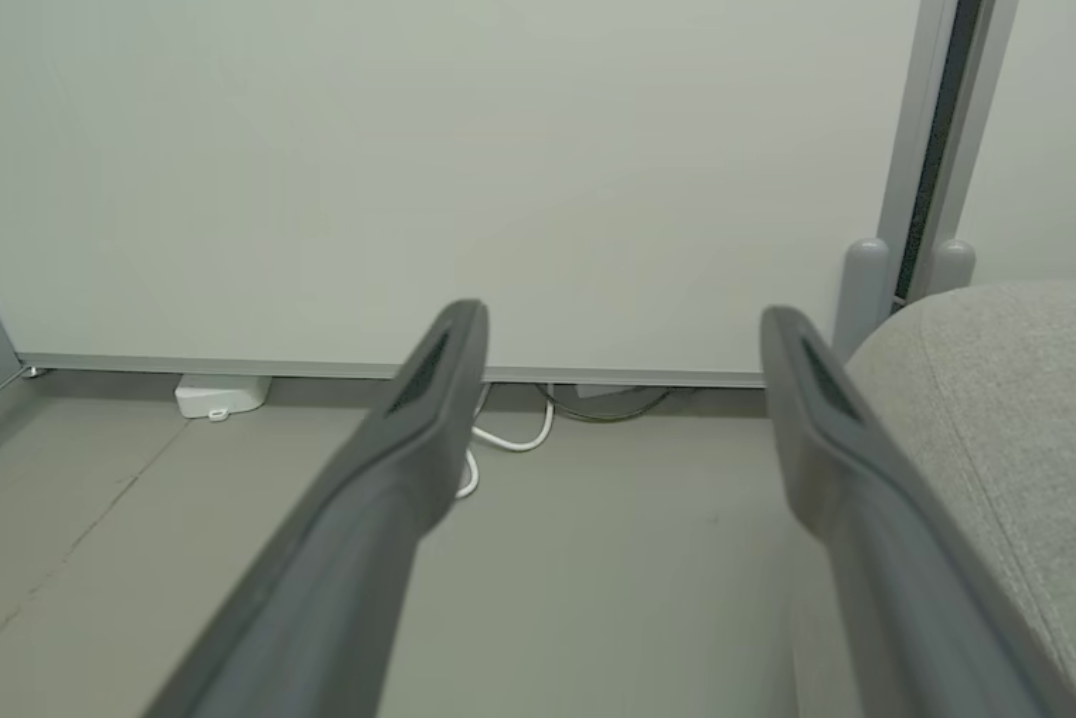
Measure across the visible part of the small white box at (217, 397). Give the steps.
Physical size ≈ 9.5 cm
Endpoints: (176, 396), (263, 399)
Size in the image = √((263 - 176)² + (399 - 396)²) = 87 px
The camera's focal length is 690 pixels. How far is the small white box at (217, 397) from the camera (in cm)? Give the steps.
Depth = focal length · physical size / size in the image = 690 · 9.5 / 87 = 75.3 cm
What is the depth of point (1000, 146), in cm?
59.7
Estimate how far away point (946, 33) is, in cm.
55.4
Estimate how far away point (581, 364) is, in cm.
73.9
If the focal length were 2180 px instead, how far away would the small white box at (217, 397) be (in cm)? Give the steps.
Depth = focal length · physical size / size in the image = 2180 · 9.5 / 87 = 238.0 cm
